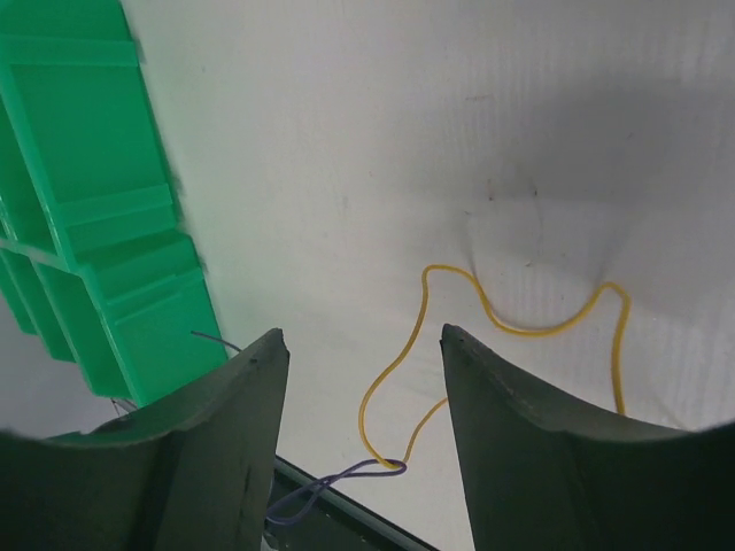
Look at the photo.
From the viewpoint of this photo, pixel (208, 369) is 14.1 inches away.
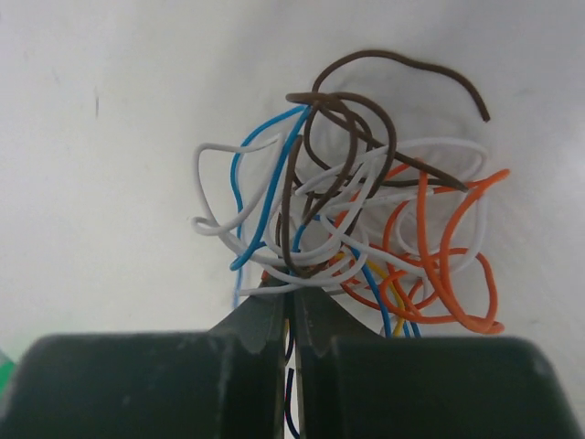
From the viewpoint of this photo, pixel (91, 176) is 7.7 inches away.
